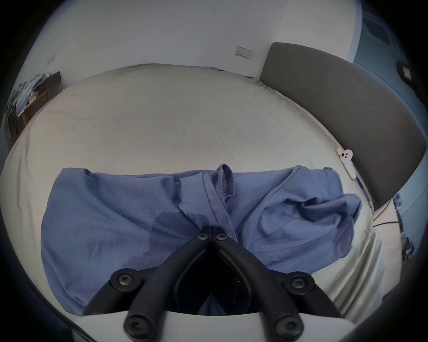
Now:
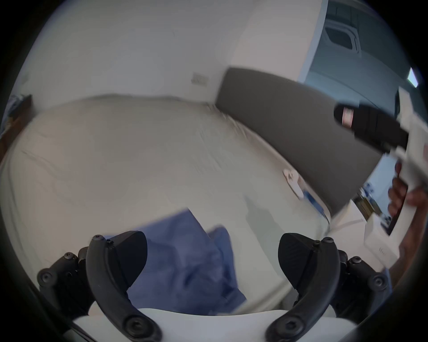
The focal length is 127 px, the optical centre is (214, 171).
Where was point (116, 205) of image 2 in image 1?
[152, 139]
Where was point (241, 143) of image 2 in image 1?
[293, 113]
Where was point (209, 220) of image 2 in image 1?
hidden
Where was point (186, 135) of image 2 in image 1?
[237, 94]
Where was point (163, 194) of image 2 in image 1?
[218, 135]
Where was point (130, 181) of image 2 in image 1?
[176, 119]
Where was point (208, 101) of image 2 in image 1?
[252, 76]
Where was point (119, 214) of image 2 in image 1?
[155, 149]
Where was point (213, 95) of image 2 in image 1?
[257, 70]
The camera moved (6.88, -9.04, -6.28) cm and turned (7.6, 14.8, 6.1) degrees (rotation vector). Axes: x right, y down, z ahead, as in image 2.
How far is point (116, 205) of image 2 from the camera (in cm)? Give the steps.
Same point in image 1: (152, 139)
Lens distortion: too large to triangulate
Depth by eye ~ 22.0 cm
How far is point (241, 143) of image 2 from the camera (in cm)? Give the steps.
Same point in image 1: (293, 113)
Lens distortion: too large to triangulate
Depth by eye ~ 71.2 cm
